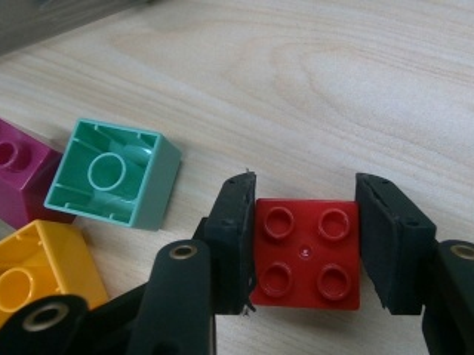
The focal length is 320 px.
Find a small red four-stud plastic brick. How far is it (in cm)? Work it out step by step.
Position in the image: (305, 230)
Edges: (305, 306), (308, 200)
Size in the image = sqrt((308 - 305)**2 + (306 - 200)**2) = 106 px
Actual size ~ 2.9 cm
Distance from the camera = focal length * actual size / size in the image = 320 * 2.9 / 106 = 8.8 cm
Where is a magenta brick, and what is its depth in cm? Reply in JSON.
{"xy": [11, 163], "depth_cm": 9.6}
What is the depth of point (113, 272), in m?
0.119
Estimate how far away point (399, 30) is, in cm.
13.4
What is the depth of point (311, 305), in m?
0.086
